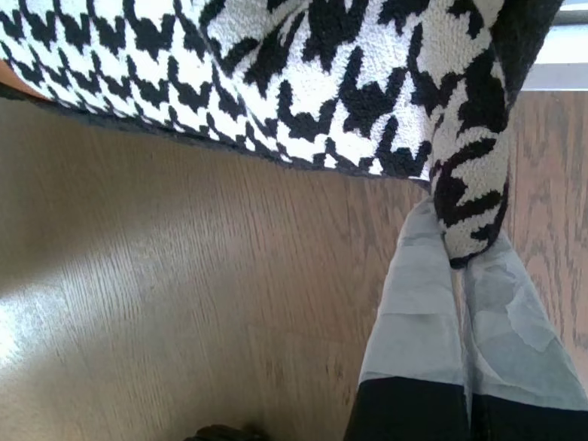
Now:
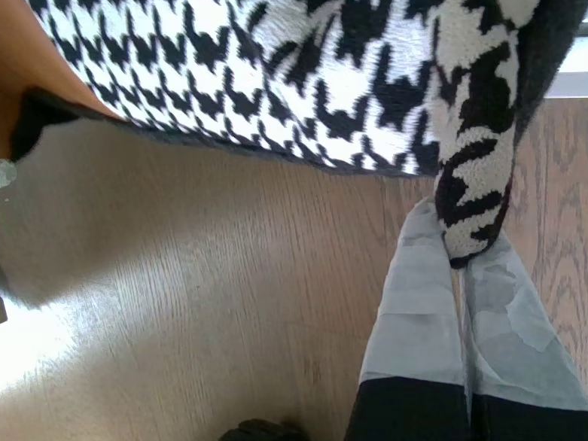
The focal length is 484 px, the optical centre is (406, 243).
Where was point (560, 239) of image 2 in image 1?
[530, 237]
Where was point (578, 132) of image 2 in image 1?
[549, 127]
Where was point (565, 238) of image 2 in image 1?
[535, 235]
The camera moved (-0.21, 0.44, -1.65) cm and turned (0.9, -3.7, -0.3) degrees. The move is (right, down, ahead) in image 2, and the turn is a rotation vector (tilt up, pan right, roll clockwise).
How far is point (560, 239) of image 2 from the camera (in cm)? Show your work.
Match in image 1: (530, 237)
Lens distortion: small
Without the rotation = (530, 237) rotated by (-0.9, 3.7, 0.3) degrees = (564, 245)
Disparity in y = 245 - 239 = 6 px, too small to triangulate
Depth: about 35.2 cm
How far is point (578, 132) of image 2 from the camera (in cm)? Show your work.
Match in image 1: (549, 127)
Lens distortion: small
Without the rotation = (549, 127) rotated by (-0.9, 3.7, 0.3) degrees = (584, 133)
Disparity in x = 584 - 578 = 6 px, too small to triangulate
Depth: about 32.4 cm
